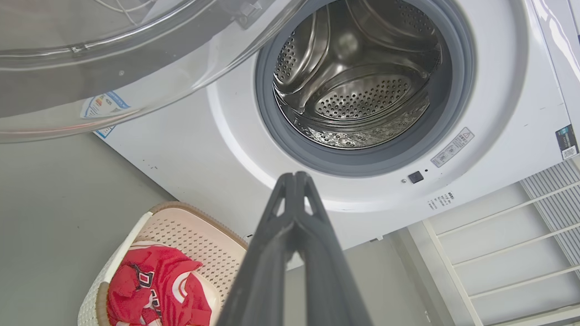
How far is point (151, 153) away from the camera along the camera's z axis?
1.861 feet

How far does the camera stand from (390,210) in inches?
21.40

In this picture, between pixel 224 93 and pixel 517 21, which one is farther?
pixel 224 93

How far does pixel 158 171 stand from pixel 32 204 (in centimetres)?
21.2

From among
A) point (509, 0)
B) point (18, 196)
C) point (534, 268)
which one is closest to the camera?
point (509, 0)

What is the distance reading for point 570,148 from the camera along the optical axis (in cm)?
41.3

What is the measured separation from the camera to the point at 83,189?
20.28 inches

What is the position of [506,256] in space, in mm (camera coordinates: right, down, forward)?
(1208, 525, 1428)

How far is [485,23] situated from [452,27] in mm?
44

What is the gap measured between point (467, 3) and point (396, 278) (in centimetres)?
140.8

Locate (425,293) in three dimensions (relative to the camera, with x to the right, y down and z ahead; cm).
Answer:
(83.0, 80.6, 161.0)

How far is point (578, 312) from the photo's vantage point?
1140 millimetres

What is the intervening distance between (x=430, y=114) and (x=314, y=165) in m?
0.228

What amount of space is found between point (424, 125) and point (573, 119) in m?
0.223

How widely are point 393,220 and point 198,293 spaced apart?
434 mm

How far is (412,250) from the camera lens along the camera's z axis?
171.8 cm

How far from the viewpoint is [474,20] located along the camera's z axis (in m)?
0.357

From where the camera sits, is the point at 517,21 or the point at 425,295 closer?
the point at 517,21

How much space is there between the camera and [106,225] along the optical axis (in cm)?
51.6

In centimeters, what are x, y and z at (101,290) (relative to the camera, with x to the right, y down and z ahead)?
(-23.0, 15.7, 32.8)

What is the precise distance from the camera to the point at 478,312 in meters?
1.456

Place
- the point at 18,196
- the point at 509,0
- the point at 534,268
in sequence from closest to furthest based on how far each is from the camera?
the point at 509,0, the point at 18,196, the point at 534,268

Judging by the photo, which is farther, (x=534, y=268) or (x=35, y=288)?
(x=534, y=268)
